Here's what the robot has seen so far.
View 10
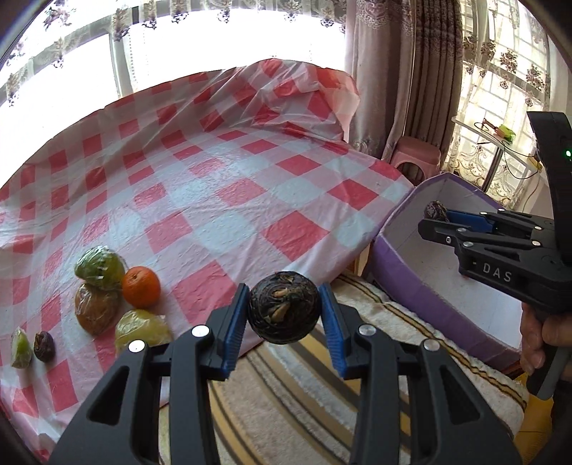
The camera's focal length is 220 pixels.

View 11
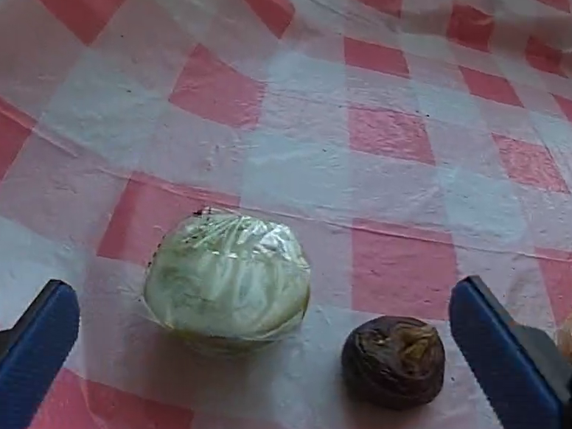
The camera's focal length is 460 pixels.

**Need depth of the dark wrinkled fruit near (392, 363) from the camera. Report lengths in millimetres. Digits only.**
146

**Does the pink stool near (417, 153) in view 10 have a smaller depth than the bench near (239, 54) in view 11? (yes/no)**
no

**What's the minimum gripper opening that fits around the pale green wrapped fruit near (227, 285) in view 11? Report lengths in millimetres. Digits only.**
58

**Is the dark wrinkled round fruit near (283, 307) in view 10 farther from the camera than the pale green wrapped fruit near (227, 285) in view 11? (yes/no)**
no

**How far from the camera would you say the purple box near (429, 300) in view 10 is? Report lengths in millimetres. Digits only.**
177

